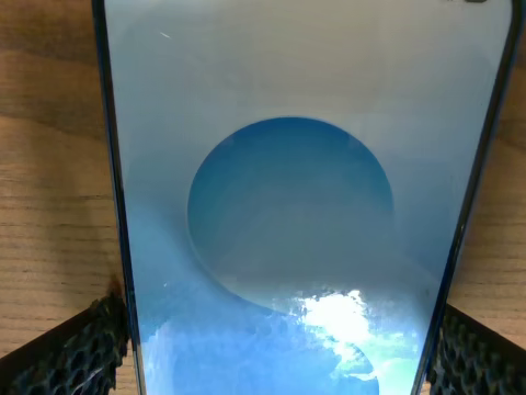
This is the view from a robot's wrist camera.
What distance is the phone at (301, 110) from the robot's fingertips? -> approx. 5.7 cm
